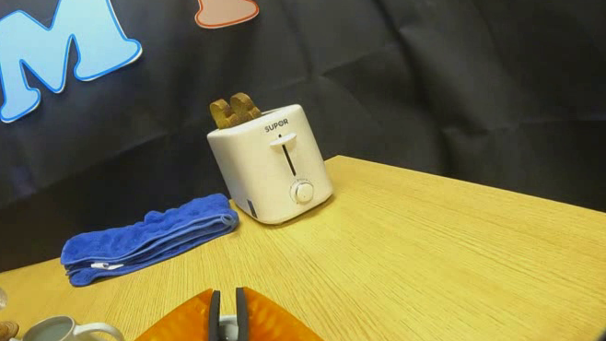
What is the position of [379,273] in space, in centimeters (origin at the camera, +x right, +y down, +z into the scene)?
(7.3, 10.0, 24.1)

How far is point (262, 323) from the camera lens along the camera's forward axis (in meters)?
0.103

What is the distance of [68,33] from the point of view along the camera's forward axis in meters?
0.428

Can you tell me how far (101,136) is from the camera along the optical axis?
1.635 feet

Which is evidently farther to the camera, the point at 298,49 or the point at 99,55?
the point at 298,49

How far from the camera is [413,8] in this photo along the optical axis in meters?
0.515

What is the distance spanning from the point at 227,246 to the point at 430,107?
0.524 meters

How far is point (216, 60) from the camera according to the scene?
590mm

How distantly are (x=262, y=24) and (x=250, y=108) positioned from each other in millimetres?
325

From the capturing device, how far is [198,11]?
1.830 feet

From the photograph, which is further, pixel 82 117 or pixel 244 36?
pixel 244 36

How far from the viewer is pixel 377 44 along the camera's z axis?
60.4 cm

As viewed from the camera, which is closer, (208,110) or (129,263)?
(129,263)

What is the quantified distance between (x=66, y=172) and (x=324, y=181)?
52.5 centimetres

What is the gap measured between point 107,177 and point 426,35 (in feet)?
2.495

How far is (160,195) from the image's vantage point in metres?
0.570

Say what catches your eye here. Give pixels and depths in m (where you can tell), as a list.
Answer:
- white toaster [271,163]: 0.387 m
- white teapot lid [228,331]
- folded blue towel [149,241]: 0.399 m
- wooden table [462,288]

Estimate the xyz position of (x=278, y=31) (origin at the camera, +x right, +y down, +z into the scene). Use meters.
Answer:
(-0.041, -0.381, 0.646)
